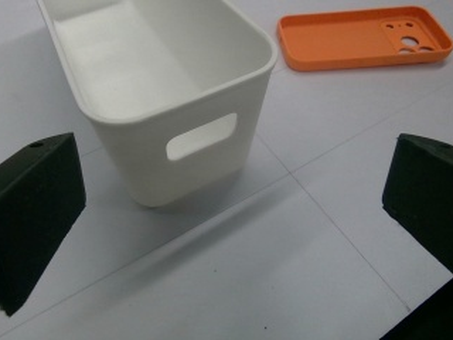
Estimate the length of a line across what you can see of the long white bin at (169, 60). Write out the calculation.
Real span ≈ 9.7 cm
Edges: (82, 110), (265, 34)
Span in the image = √((265 − 82)² + (110 − 34)²) = 198 px
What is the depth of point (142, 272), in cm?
18.4
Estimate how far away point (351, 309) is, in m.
0.17
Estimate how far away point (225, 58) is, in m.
0.20
